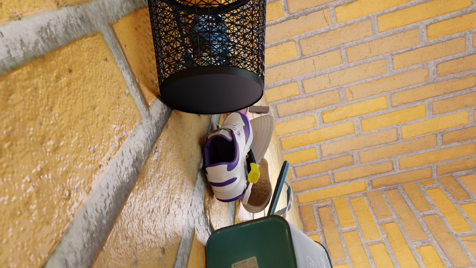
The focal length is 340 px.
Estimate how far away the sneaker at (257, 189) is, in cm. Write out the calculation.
Edge pixels: (266, 160), (247, 211)
Real span parallel to the image plane: about 16.0 cm
Apparent span = sqrt((266 - 247)^2 + (211 - 160)^2) = 54 px
Distance from the camera = focal length * real span / apparent span = 340 * 16.0 / 54 = 100.7 cm
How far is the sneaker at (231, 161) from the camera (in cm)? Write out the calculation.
Edge pixels: (235, 111), (222, 202)
Real span parallel to the image plane: about 19.6 cm
Apparent span = sqrt((235 - 222)^2 + (202 - 111)^2) = 92 px
Distance from the camera = focal length * real span / apparent span = 340 * 19.6 / 92 = 72.4 cm
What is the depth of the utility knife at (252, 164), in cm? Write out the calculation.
Edge pixels: (251, 150), (254, 183)
Real span parallel to the image plane: about 7.9 cm
Apparent span = sqrt((254 - 251)^2 + (183 - 150)^2) = 33 px
Distance from the camera = focal length * real span / apparent span = 340 * 7.9 / 33 = 81.4 cm
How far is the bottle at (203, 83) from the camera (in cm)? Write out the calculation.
Edge pixels: (202, 44), (202, 114)
Real span parallel to the image plane: about 15.4 cm
Apparent span = 114 - 44 = 70 px
Distance from the camera = focal length * real span / apparent span = 340 * 15.4 / 70 = 74.8 cm
